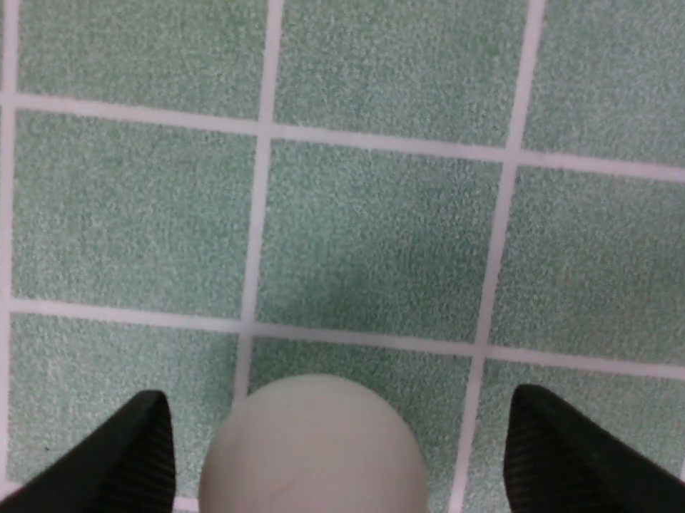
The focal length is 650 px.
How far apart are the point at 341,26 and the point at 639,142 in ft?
0.205

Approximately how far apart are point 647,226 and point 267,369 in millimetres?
82

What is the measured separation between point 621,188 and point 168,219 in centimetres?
9.0

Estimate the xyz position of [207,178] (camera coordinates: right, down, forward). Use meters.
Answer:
(-0.027, -0.015, 0.126)

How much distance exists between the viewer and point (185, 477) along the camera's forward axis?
13.6cm

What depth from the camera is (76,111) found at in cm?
12.3

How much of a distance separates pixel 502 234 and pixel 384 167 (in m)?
0.027

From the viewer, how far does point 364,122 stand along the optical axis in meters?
0.127

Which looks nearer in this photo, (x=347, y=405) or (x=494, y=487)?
(x=347, y=405)

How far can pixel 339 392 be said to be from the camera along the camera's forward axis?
109 mm

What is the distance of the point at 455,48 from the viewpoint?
0.125 metres

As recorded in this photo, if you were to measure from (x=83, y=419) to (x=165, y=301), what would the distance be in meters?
0.031

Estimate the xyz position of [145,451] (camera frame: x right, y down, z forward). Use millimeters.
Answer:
(-31, 31, 100)

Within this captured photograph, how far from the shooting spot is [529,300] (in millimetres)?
134

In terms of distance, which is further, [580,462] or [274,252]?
[274,252]

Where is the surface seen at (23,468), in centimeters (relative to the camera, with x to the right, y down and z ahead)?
(-6.7, 4.5, 13.3)

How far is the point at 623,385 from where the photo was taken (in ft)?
0.454

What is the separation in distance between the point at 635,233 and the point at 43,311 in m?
0.120

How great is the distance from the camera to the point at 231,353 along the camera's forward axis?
13.2cm

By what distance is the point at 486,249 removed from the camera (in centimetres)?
13.2
